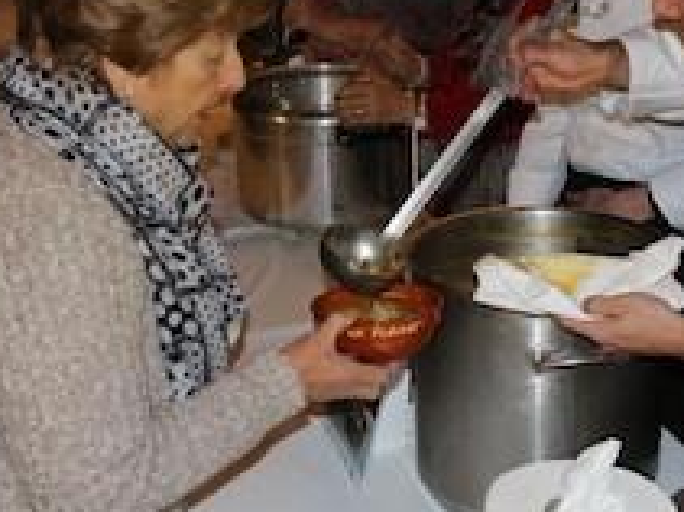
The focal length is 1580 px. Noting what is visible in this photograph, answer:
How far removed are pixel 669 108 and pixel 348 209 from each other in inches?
25.4

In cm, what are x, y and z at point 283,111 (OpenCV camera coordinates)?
(-10, -26, 295)

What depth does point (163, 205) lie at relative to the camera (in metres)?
1.88

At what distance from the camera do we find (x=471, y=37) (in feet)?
11.4

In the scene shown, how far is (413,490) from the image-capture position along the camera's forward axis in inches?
85.8

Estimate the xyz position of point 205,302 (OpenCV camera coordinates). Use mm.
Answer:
(-159, 56, 1961)

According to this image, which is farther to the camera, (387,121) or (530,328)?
(387,121)

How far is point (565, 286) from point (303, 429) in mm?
555

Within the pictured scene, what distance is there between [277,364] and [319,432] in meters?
0.54

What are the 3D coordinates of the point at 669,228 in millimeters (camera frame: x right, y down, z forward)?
(619, -51, 2950)

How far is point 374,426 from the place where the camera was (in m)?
2.22

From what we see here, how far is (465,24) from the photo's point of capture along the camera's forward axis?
3.67 m

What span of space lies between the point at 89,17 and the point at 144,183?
19 centimetres

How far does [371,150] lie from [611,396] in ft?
3.77

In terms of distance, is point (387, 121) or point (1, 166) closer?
point (1, 166)

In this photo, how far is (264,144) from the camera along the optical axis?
2.98 metres

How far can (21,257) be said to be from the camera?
171cm

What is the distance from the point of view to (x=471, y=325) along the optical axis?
1.90 m

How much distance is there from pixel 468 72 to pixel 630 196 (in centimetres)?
62

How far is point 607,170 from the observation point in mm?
2949
